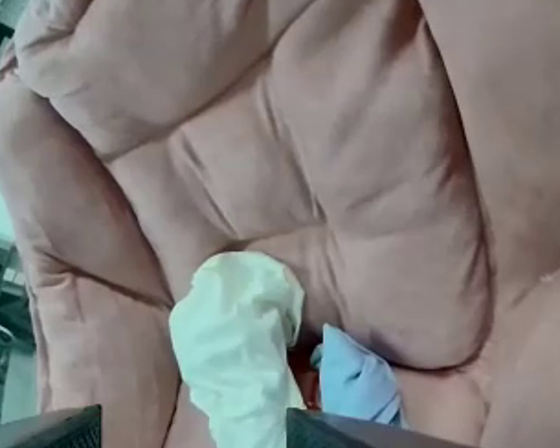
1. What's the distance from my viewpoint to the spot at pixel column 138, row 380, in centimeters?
28.6
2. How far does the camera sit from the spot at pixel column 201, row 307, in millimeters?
240
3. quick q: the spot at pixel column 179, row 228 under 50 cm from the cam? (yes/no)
yes
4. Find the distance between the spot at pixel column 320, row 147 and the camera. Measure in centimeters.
20.9
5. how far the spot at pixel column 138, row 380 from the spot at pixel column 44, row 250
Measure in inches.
8.6
